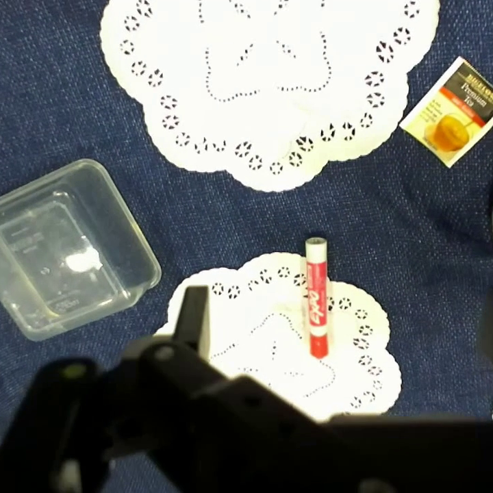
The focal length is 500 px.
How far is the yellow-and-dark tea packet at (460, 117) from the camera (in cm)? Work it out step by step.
Actual span ≈ 5.6 cm
Edges: (429, 90), (482, 136)
Apparent span = √((482 - 429)² + (136 - 90)²) = 70 px
Distance from the camera = focal length · actual span / apparent span = 500 · 5.6 / 70 = 40.0 cm
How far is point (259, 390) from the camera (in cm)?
9.5
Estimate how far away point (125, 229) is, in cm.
44.2
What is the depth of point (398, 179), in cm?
41.1
